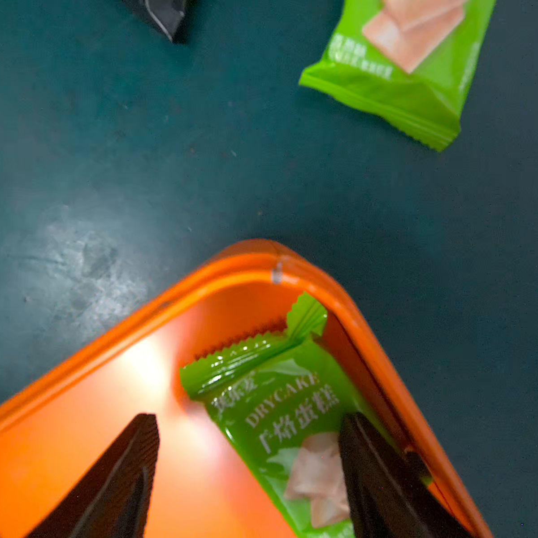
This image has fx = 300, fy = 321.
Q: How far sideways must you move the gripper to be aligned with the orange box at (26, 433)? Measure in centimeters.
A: 8.2 centimeters left
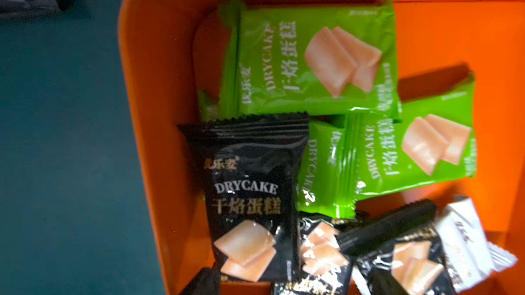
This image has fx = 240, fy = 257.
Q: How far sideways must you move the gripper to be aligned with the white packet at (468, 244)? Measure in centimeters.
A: 9.6 centimeters right
